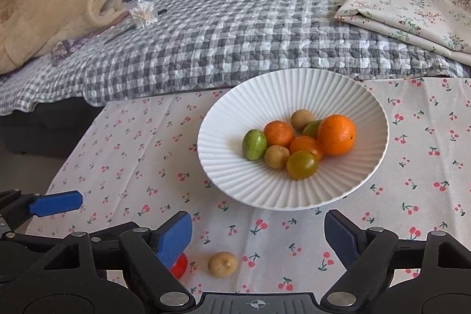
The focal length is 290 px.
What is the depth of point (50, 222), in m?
0.356
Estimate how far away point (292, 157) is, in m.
0.289
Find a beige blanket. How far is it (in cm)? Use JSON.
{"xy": [41, 9], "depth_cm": 81.0}
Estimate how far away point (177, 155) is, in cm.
39.1
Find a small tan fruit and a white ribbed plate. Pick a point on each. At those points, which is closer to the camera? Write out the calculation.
Small tan fruit: pixel (223, 263), depth ≈ 24.7 cm
White ribbed plate: pixel (335, 89), depth ≈ 35.7 cm
Compare the depths: 24.7 < 35.7
Closer to the camera: small tan fruit
